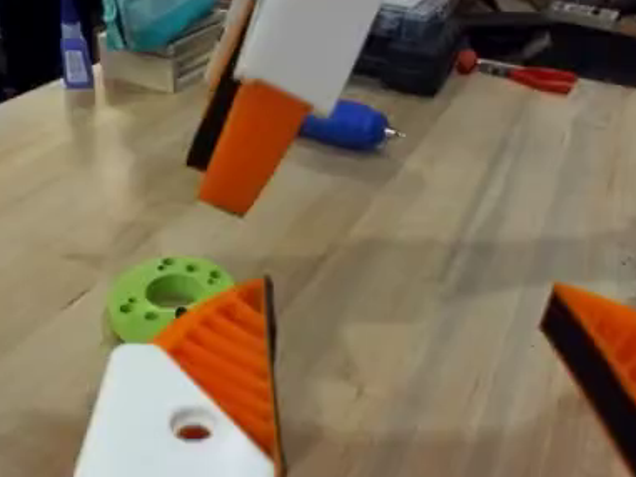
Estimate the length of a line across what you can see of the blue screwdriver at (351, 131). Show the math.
True span ≈ 4.7 cm
Endpoints: (348, 147), (358, 103)
Apparent span = √((358 − 348)² + (147 − 103)²) = 45 px
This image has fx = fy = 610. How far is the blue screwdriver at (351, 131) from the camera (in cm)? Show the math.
Distance = focal length × true span ÷ apparent span = 610 × 4.7 ÷ 45 = 63.7 cm
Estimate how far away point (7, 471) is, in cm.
32.6
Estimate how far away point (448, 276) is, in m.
0.485
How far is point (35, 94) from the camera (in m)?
0.739
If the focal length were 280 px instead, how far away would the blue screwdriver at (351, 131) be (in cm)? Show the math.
Distance = focal length × true span ÷ apparent span = 280 × 4.7 ÷ 45 = 29.2 cm
